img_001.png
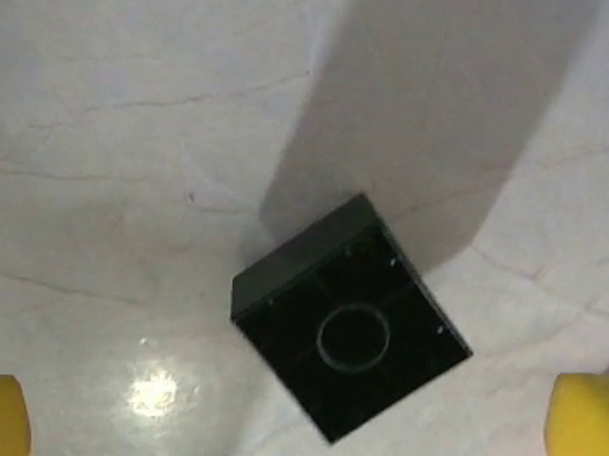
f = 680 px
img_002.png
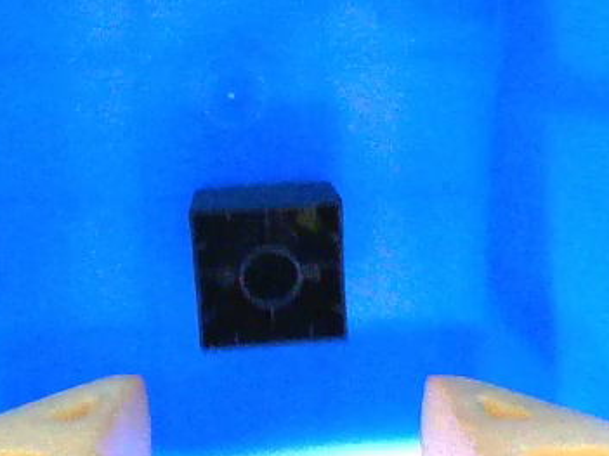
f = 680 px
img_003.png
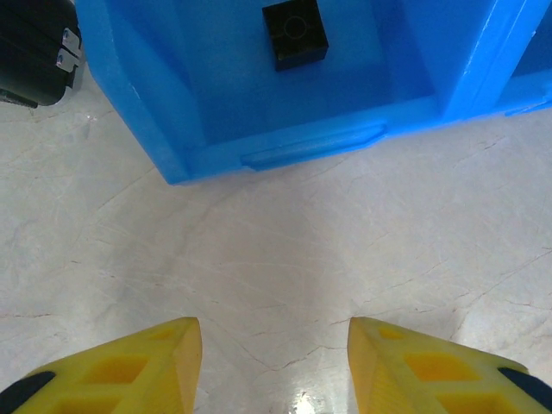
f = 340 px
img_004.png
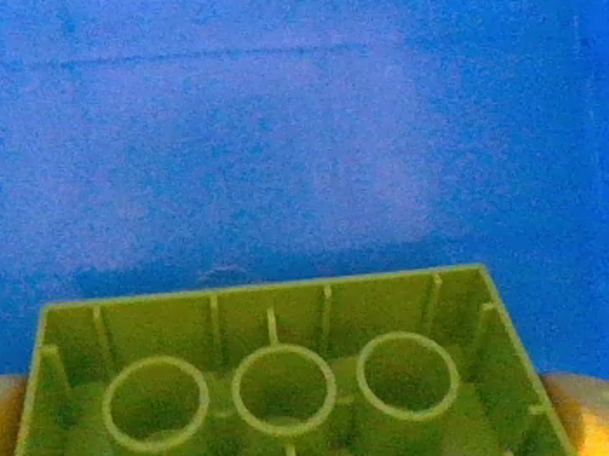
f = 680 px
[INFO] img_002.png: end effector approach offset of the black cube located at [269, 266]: 53 mm
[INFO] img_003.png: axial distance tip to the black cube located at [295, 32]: 155 mm
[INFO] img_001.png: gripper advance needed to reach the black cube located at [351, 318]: 28 mm
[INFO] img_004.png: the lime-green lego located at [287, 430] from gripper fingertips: 15 mm
